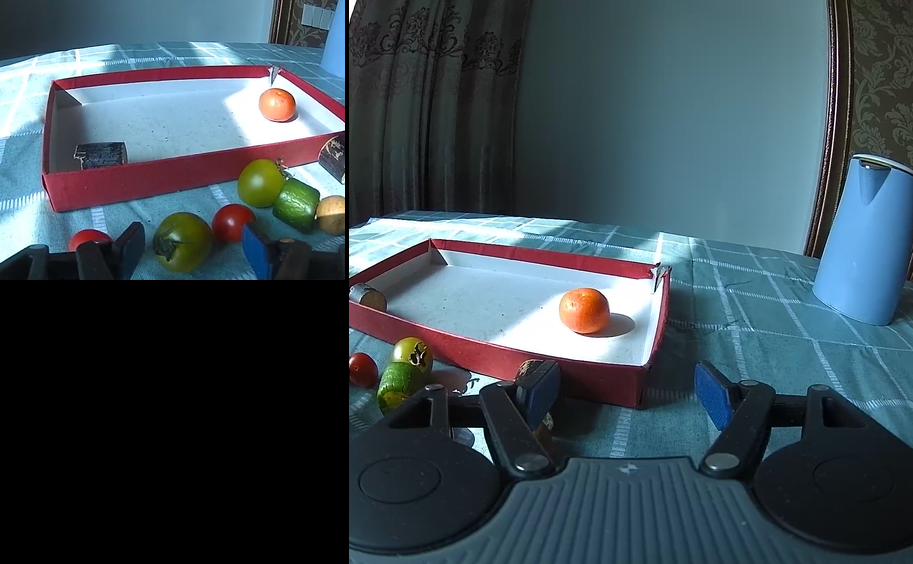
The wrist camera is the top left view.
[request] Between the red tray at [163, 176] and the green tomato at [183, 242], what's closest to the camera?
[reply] green tomato
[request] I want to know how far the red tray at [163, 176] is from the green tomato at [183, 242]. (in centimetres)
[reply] 6.1
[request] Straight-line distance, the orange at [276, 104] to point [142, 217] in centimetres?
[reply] 20.4
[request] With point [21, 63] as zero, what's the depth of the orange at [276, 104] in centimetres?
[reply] -19.1
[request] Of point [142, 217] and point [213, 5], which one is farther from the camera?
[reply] point [213, 5]
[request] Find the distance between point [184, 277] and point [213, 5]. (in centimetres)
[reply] 112.3
